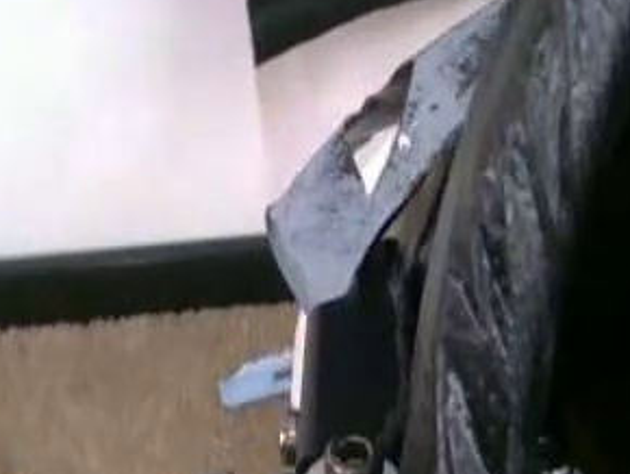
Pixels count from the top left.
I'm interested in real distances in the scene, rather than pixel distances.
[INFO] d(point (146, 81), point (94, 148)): 53 millimetres
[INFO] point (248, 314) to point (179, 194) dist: 99 millimetres
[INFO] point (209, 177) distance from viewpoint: 483 millimetres
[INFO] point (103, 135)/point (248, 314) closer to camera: point (103, 135)
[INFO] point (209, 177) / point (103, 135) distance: 72 millimetres
